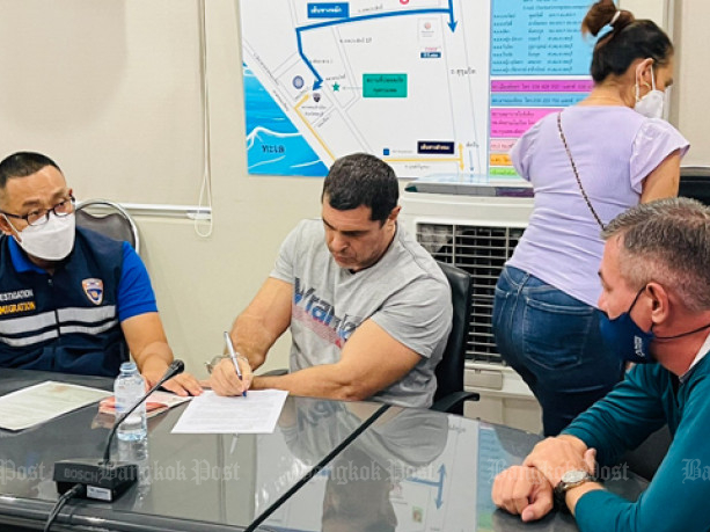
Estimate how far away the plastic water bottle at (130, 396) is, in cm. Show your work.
Edges: (129, 361), (130, 441)
Actual size across the line of sight ≈ 16.9 cm
Size in pixels = √((130 − 129)² + (441 − 361)²) = 80 px
Focal length ≈ 950 px
Distance from the camera = focal length × actual size ÷ size in pixels = 950 × 16.9 ÷ 80 = 200.7 cm
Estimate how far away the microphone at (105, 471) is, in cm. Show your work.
Edges: (54, 481), (184, 369)
Actual size across the line of sight ≈ 29.0 cm
Size in pixels = √((184 − 54)² + (481 − 369)²) = 172 px
Distance from the camera = focal length × actual size ÷ size in pixels = 950 × 29.0 ÷ 172 = 160.2 cm
